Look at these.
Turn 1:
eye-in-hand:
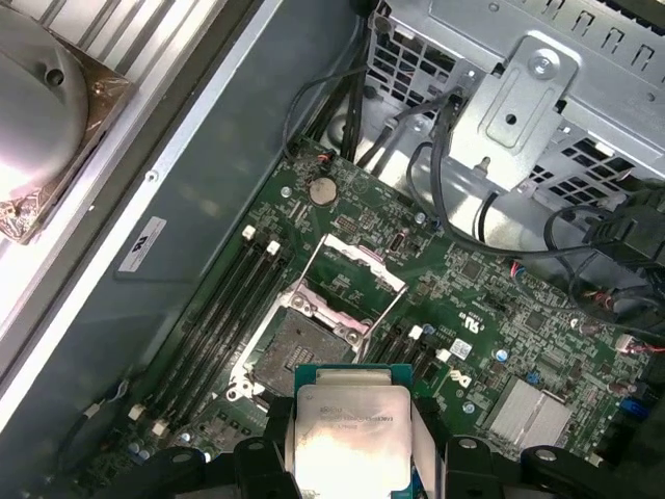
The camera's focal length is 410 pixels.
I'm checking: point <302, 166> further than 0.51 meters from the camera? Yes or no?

No.

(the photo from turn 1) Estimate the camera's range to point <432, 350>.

0.291 meters.

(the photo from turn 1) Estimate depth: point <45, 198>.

0.325 meters.

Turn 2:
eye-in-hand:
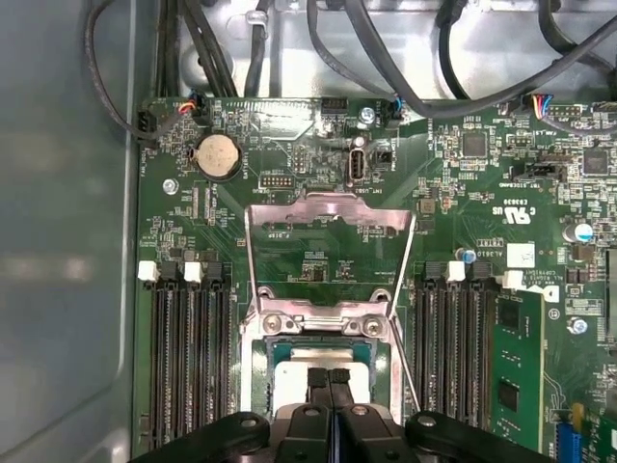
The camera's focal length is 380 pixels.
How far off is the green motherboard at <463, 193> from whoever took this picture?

0.183 meters.

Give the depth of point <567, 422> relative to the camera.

0.177 meters.

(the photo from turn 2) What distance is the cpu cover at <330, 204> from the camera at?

0.180 meters.

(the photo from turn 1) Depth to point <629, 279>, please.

0.294 meters.

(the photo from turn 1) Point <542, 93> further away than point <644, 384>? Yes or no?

No.

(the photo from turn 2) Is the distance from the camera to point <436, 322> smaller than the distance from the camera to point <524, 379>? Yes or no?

No.

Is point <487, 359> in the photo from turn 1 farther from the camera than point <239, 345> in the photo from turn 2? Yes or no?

Yes.

